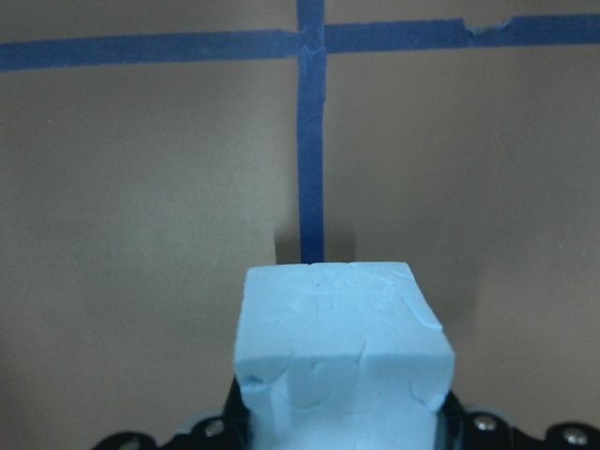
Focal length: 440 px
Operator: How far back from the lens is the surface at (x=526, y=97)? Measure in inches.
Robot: about 6.3 inches
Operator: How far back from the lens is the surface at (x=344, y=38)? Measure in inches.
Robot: about 6.2 inches
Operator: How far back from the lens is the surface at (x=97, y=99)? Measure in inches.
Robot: about 6.6 inches
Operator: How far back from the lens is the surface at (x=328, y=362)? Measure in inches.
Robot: about 4.5 inches
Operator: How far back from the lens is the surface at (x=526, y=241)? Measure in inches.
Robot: about 7.1 inches
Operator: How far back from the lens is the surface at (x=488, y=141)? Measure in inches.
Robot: about 6.6 inches
